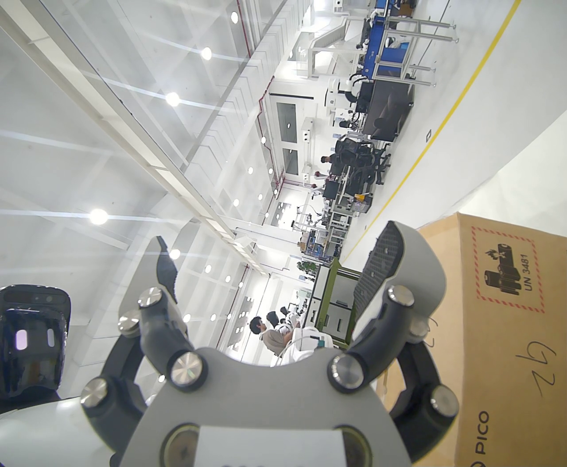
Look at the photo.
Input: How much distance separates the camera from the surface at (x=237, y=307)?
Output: 6983 mm
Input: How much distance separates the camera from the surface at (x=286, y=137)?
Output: 6810 mm
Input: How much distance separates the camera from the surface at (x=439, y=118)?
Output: 2316 mm
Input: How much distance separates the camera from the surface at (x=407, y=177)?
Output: 2993 mm
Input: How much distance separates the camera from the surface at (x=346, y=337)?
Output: 2006 mm
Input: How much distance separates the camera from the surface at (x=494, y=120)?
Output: 1345 mm
